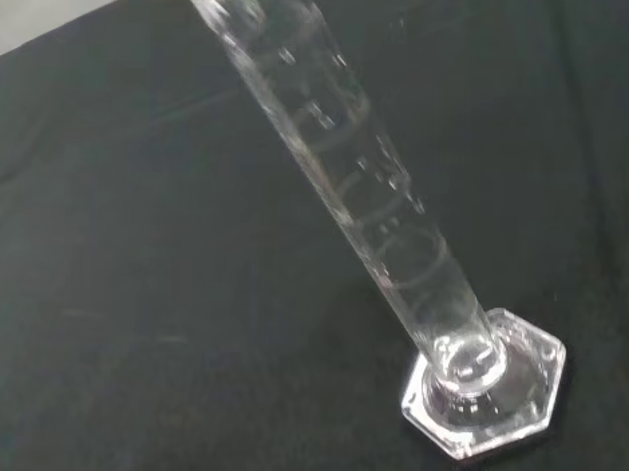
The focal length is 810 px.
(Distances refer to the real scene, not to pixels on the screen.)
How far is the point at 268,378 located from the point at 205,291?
0.088m

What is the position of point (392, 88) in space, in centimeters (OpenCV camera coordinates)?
(4.7, -8.9, 49.4)

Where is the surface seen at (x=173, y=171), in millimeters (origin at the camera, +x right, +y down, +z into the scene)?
(-95, -43, 554)

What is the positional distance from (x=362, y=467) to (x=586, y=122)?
0.639 ft

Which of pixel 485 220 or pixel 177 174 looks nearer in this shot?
pixel 485 220

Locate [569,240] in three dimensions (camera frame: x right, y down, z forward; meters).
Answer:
(0.104, 0.002, 0.334)

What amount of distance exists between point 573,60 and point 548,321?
174mm

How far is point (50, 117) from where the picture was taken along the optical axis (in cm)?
75.6

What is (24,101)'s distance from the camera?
2.720 ft

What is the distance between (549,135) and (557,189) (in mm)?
40

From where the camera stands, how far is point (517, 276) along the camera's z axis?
13.12 inches

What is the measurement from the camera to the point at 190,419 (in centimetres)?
36.6

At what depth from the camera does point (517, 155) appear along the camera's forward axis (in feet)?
1.277

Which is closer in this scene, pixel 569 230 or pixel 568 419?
pixel 568 419

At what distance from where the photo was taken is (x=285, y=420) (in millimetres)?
337

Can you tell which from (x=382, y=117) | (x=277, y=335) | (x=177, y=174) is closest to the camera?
(x=277, y=335)

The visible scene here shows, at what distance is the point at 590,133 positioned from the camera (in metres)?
0.376

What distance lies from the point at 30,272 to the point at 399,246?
1.219 feet

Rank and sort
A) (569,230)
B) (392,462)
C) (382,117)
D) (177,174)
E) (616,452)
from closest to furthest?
(616,452) → (392,462) → (569,230) → (382,117) → (177,174)

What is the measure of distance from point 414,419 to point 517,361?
0.144 feet

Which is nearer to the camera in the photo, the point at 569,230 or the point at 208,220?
the point at 569,230

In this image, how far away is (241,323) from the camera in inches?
15.66

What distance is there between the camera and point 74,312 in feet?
1.581
